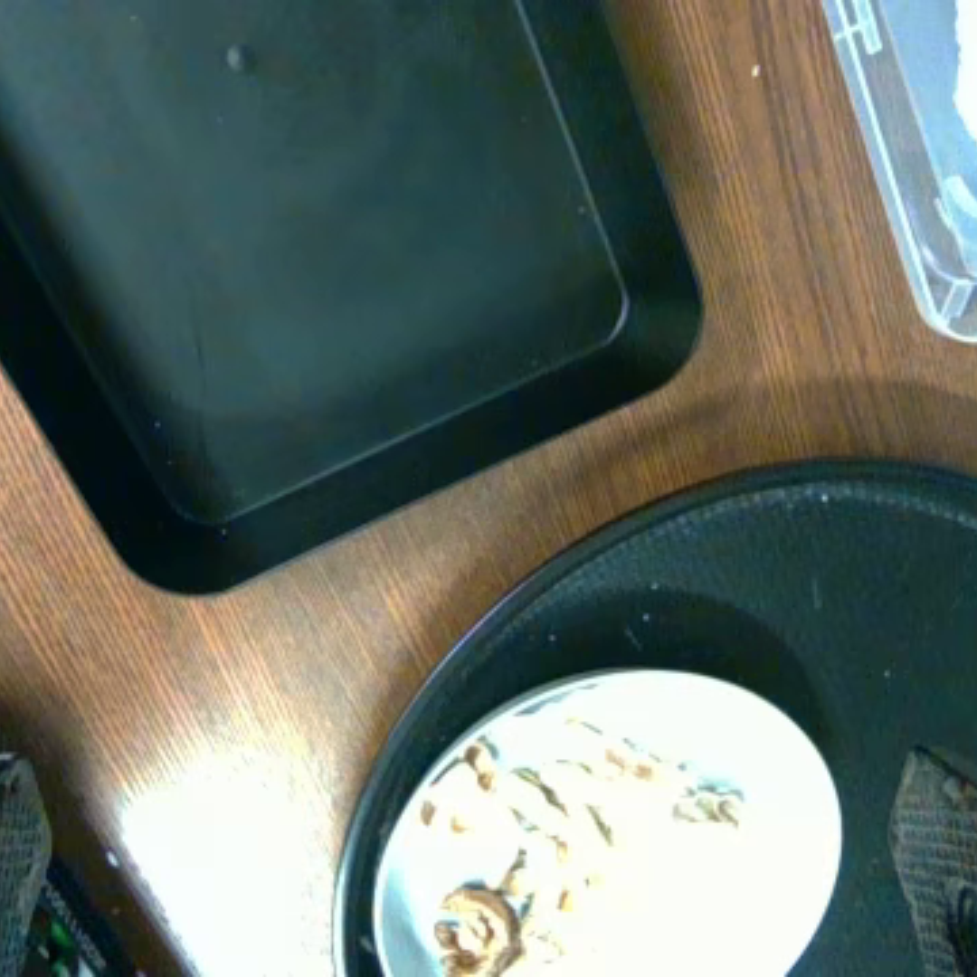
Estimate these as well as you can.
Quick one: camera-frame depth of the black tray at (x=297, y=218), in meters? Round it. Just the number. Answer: 0.28
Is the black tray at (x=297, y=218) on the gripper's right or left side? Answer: left
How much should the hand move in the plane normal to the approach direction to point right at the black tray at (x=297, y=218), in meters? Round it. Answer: left 0.06, up 0.03
